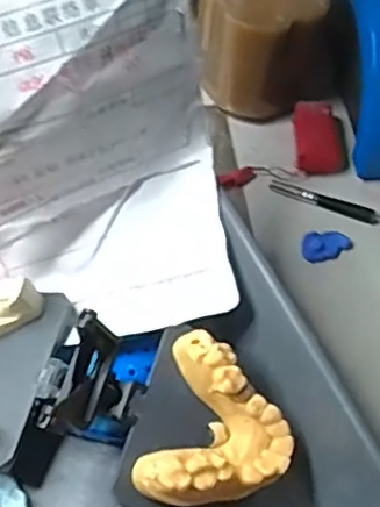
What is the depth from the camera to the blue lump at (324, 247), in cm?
36.3
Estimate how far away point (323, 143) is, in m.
0.397
